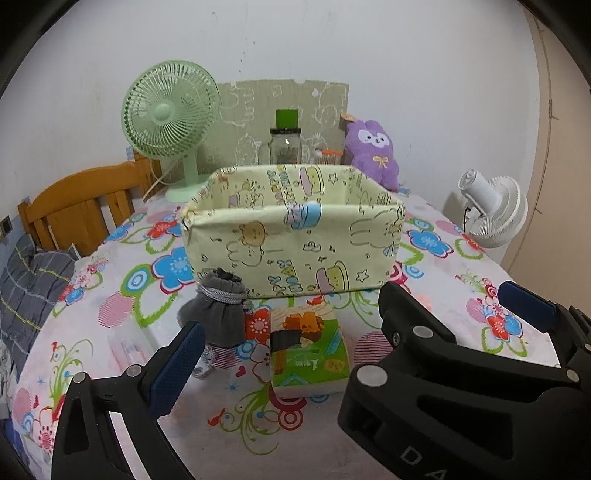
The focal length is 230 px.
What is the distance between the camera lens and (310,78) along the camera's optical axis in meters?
0.479

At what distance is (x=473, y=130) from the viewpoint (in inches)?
22.39

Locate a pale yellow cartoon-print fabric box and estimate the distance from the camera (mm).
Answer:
(291, 236), 183 mm

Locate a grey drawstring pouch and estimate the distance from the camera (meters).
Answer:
(218, 314), 0.160 meters

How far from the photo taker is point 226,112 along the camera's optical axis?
51.2 centimetres

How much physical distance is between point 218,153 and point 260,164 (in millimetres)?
130

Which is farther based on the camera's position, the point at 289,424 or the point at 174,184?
the point at 174,184

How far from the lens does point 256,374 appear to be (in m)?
0.158

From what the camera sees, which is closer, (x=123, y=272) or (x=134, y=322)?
(x=134, y=322)

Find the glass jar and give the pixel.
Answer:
(286, 147)

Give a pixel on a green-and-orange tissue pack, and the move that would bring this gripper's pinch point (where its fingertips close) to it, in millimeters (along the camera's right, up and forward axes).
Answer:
[308,350], offset (8, -32, 24)

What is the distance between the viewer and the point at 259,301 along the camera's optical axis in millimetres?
223

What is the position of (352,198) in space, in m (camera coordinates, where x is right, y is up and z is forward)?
(0.073, 0.081, 0.293)

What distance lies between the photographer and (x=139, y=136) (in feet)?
1.071

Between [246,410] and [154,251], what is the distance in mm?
270

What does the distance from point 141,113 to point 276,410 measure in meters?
0.512

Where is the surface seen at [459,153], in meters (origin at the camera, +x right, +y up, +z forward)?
(0.604, 0.393, 0.624)

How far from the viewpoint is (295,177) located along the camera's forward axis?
0.978 feet

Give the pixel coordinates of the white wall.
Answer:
[406,74]

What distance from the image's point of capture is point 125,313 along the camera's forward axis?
19.6 cm

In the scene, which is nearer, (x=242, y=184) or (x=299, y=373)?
(x=299, y=373)

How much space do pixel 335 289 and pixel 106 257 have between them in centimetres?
36.2
